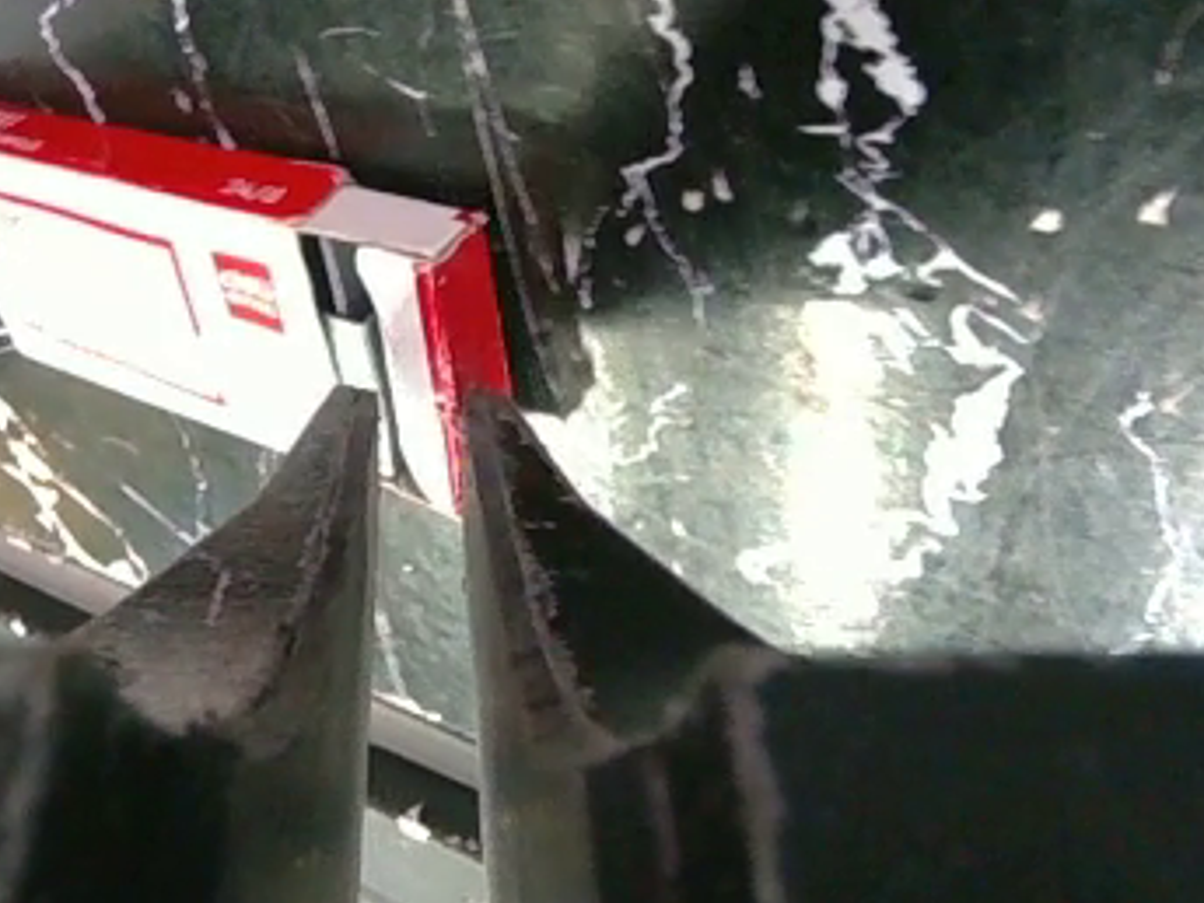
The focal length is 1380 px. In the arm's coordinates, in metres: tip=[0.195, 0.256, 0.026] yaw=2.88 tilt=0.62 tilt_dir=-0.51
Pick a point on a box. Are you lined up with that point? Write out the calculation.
Box: at (211, 285)
Spot straight below the gripper: (443, 406)
Error right in the image ~ -0.031 m
Error up in the image ~ 0.004 m
Image right, in the arm's axes = (cos(yaw), sin(yaw)) = (cos(2.88), sin(2.88)) = (-0.966, 0.259)
Image up, in the arm's axes = (-sin(yaw), cos(yaw)) = (-0.259, -0.966)
Move = error right * image right + error up * image up = -0.031 * (-0.966, 0.259) + 0.004 * (-0.259, -0.966) = (0.029, -0.012) m
Goal = tip + move = (0.195, 0.256) + (0.029, -0.012) = (0.224, 0.244) m
Length of the move = sqrt(0.029**2 + (-0.012)**2) = 0.031 m
Lined up (within 0.02 m)? 0.031 >= 0.02, so no
